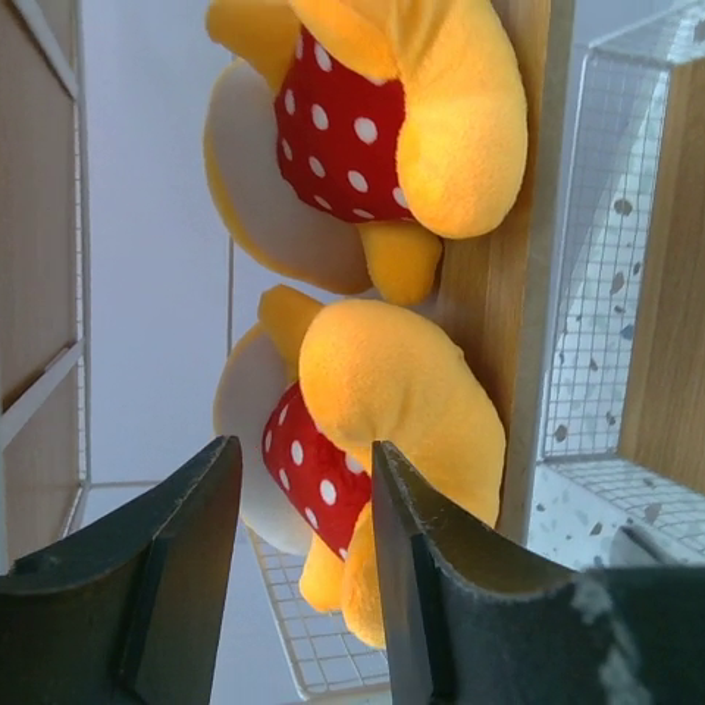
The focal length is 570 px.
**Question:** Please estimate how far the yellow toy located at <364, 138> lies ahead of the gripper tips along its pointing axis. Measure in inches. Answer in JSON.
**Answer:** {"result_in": 3.4}

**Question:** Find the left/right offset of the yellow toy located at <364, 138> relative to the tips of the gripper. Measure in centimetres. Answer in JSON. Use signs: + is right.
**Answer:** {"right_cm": 1.7}

